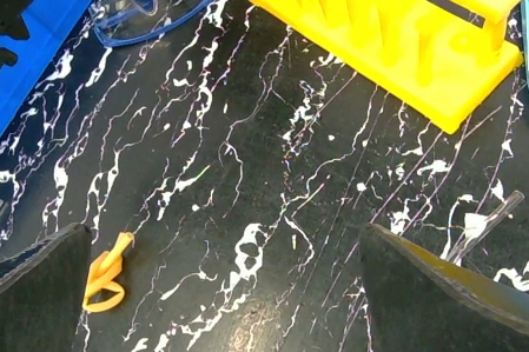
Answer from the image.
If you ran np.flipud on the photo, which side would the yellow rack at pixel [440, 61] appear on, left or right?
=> Right.
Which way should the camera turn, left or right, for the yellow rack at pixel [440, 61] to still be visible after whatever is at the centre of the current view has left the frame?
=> Right.
